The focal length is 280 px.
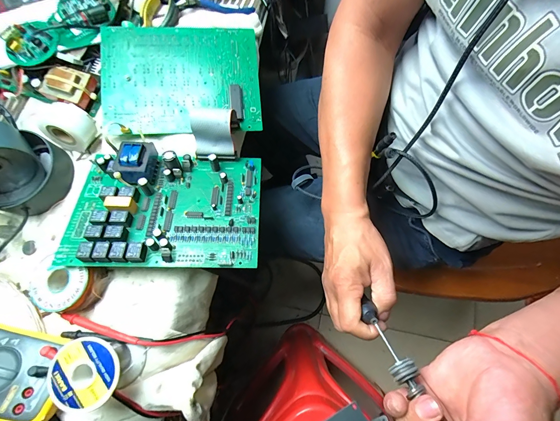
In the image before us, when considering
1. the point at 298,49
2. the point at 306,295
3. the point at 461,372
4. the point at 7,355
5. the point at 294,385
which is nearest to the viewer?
the point at 461,372

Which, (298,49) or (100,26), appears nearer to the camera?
(100,26)

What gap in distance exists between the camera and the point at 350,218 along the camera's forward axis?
32.3cm

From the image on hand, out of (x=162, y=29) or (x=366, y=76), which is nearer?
(x=366, y=76)

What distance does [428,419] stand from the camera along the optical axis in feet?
0.67

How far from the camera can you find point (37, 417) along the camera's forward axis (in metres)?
0.28

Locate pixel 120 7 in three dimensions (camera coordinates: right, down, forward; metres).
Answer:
(-0.243, -0.309, 0.433)

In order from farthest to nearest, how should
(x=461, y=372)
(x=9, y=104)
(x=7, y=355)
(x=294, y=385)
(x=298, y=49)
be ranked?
(x=298, y=49)
(x=294, y=385)
(x=9, y=104)
(x=7, y=355)
(x=461, y=372)

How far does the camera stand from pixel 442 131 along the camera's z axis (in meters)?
0.30

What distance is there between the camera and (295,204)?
524 mm

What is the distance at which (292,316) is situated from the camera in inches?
37.47

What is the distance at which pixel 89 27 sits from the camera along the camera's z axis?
1.282 ft

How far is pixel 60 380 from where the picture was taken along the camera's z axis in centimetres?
26.8

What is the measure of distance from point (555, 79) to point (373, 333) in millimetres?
247

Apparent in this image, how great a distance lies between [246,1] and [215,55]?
0.14 m

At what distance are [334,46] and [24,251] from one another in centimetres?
46.2

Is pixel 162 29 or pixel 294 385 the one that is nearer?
pixel 162 29

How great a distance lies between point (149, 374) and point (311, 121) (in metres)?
0.50

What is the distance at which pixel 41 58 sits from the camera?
0.37 m

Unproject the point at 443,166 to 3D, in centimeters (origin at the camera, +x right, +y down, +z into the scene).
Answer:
(18.6, -5.0, 32.3)

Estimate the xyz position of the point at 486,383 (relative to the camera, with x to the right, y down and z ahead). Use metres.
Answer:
(0.149, 0.126, 0.206)

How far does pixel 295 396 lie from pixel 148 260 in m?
0.41

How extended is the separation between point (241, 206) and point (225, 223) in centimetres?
3.1
